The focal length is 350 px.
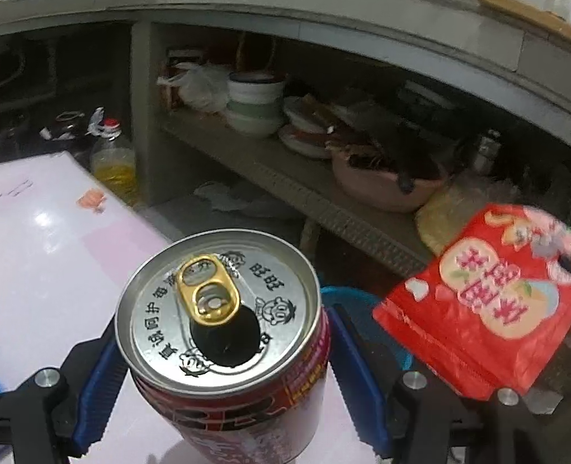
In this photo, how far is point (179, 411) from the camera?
77mm

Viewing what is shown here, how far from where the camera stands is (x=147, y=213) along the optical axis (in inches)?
44.99

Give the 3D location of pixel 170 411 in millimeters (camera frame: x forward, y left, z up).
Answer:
(79, 28, -48)

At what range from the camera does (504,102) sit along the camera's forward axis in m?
0.376

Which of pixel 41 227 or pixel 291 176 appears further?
pixel 291 176

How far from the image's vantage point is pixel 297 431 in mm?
105

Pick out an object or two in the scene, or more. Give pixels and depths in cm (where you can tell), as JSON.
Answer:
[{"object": "pink table", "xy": [31, 242], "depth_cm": 28.0}, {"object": "red drink can", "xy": [221, 315], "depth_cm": 8.1}, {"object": "red snack bag", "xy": [489, 315]}]

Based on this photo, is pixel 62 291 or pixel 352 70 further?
pixel 352 70

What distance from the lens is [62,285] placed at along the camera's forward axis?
0.251 m

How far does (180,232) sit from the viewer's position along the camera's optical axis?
1.087 m

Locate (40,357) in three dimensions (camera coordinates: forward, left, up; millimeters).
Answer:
(191, 173, -94)

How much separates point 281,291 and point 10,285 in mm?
279

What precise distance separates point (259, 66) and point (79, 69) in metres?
0.760

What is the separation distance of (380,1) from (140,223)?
43.1cm

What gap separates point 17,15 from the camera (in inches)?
25.08

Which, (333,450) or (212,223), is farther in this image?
(212,223)

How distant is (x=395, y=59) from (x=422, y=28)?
8.3 cm

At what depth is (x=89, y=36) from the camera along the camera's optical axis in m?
1.074
